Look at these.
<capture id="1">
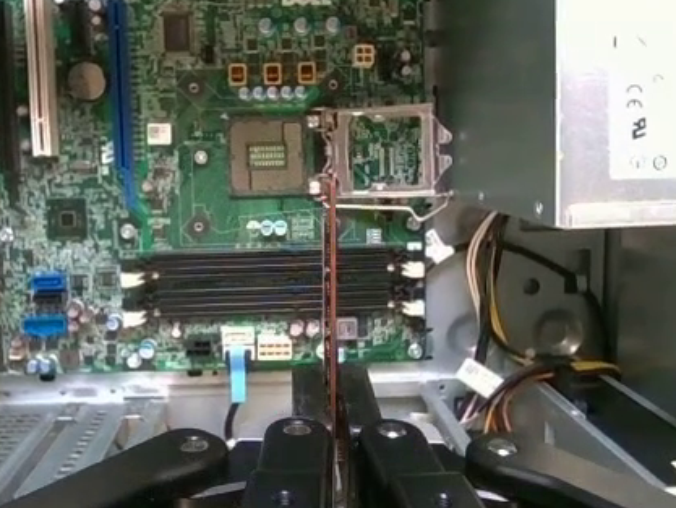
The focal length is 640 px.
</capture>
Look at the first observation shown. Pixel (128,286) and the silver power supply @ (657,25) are 10.3 inches apart.
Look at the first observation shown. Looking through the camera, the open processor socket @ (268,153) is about 13.5 inches away.
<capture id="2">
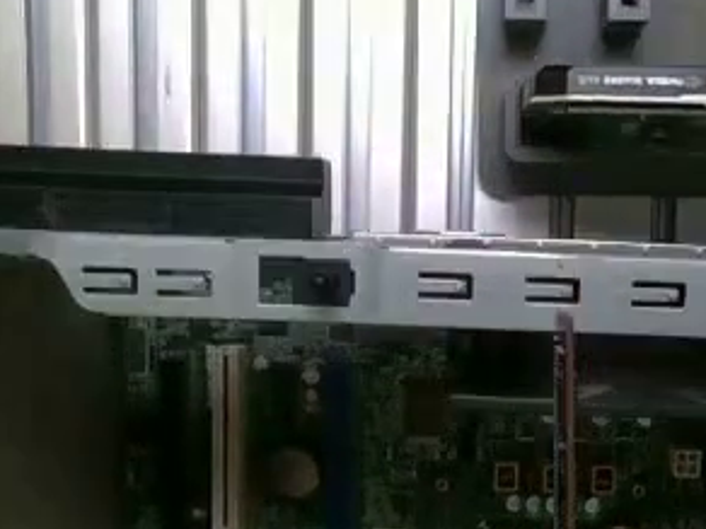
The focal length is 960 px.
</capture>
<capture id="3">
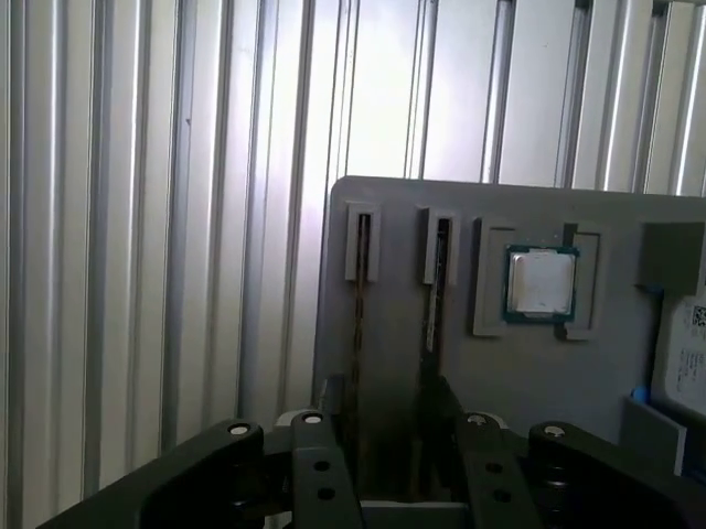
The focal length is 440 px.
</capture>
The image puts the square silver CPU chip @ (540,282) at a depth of 8.2 inches.
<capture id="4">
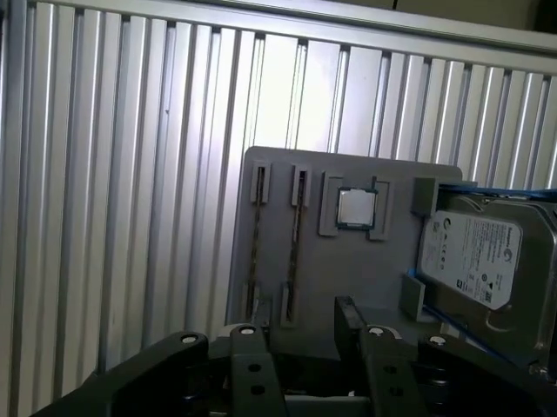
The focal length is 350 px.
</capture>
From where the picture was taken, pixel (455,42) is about 12.5 inches away.
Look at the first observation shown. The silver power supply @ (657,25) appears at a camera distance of 8.3 inches.
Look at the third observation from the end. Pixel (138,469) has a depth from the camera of 14.5 inches.
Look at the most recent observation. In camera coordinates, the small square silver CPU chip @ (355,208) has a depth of 12.1 inches.
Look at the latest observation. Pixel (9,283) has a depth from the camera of 12.6 inches.
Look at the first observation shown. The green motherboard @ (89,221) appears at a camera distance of 13.3 inches.
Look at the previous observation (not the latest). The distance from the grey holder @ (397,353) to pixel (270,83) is 5.9 inches.
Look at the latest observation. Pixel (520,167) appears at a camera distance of 13.1 inches.
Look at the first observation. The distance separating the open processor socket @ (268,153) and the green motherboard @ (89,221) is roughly 4.1 inches.
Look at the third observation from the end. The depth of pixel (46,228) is 8.7 inches.
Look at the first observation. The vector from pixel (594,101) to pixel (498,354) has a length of 7.8 inches.
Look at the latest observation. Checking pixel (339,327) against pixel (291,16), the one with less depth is pixel (339,327).
